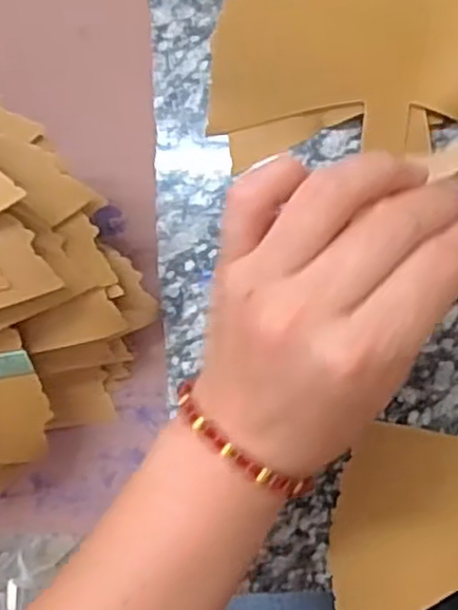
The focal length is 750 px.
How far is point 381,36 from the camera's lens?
0.342 metres

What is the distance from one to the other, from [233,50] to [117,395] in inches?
6.84

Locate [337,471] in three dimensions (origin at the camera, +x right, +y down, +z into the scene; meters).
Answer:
(0.051, 0.076, 0.338)

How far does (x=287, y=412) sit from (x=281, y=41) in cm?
19.2

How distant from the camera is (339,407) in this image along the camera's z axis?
0.233 metres

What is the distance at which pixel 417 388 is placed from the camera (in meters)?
0.337

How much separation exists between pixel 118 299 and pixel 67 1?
17.6 cm

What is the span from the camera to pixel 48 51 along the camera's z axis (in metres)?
0.409

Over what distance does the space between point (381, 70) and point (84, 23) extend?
16.6 centimetres

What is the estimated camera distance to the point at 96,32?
409mm

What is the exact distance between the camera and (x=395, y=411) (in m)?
0.339

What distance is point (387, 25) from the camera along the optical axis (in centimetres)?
34.1

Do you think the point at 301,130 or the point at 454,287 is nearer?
the point at 454,287

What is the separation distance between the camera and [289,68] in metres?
0.351

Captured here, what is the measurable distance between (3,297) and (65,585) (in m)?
0.114

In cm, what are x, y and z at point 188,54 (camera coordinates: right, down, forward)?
(-1.9, -12.4, 37.5)

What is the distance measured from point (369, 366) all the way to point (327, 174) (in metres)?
0.061

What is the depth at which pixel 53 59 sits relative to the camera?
409 millimetres

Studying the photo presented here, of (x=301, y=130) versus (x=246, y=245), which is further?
(x=301, y=130)

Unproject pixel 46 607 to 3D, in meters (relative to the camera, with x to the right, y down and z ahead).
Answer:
(-0.065, 0.110, 0.278)
